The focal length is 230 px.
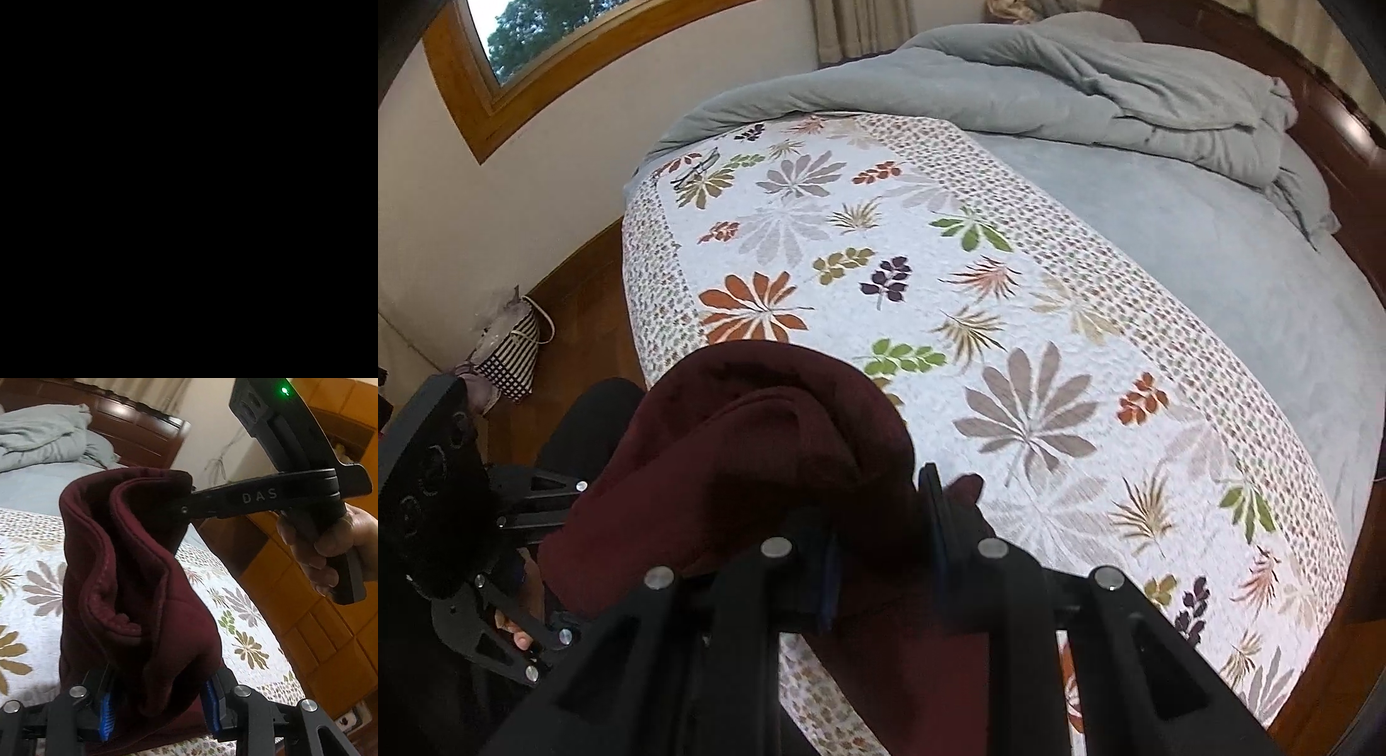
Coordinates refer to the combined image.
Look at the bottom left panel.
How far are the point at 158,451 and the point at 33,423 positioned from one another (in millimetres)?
1185

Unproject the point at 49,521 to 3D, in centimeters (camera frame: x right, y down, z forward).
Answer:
(-44.8, -16.1, 62.7)

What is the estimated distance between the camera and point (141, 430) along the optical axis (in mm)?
1683

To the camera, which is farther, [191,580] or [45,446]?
[45,446]

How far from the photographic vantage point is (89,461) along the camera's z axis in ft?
4.131

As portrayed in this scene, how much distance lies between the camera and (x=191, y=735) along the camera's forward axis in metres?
0.293

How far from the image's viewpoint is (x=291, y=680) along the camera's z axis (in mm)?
582

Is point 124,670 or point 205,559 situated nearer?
point 124,670

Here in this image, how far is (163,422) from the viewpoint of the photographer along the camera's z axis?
1718mm

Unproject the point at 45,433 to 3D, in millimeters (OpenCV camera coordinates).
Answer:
(-718, -736, 862)

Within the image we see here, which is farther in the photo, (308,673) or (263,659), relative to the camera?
(308,673)

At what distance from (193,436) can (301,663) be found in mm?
2159

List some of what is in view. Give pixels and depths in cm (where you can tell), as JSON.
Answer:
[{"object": "dark wooden headboard", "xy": [100, 415], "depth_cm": 145.4}, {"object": "pants", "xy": [137, 574]}]

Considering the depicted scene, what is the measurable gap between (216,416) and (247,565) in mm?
1525

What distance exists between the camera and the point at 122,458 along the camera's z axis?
1.742 metres

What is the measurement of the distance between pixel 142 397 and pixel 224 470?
3.833 ft

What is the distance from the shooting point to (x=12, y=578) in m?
0.384

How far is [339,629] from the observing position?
4.009 feet
